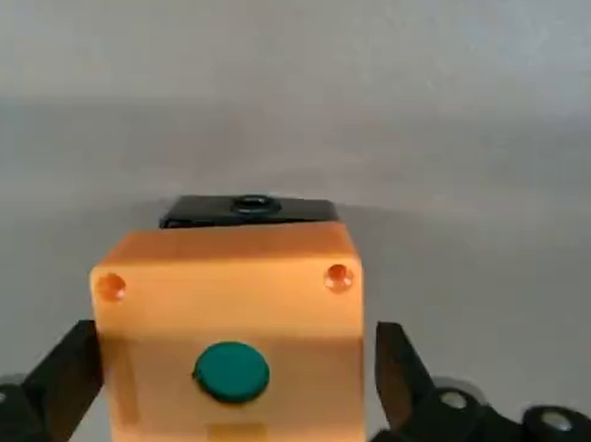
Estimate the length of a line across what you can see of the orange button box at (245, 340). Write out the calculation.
True size ~ 7.3 cm
Edges: (101, 342), (361, 340)
Size in the image = sqrt((361 - 101)**2 + (342 - 340)**2) = 260 px
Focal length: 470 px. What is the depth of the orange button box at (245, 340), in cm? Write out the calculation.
Distance = focal length * true size / size in the image = 470 * 7.3 / 260 = 13.2 cm
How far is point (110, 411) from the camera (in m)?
0.136
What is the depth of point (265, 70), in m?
0.196
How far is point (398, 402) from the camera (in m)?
0.113
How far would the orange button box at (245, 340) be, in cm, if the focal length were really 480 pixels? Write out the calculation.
Distance = focal length * true size / size in the image = 480 * 7.3 / 260 = 13.5 cm
